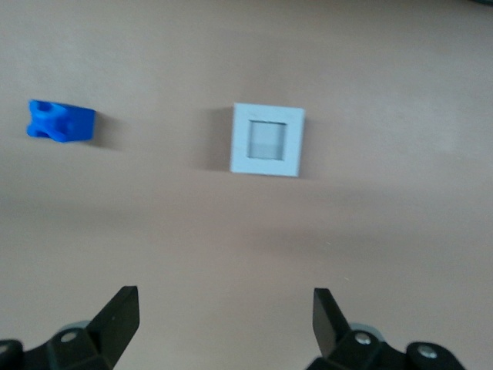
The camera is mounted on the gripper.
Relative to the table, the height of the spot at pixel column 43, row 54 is 0.0 cm.
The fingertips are 32.5 cm off the table.
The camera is 46.7 cm above the table.
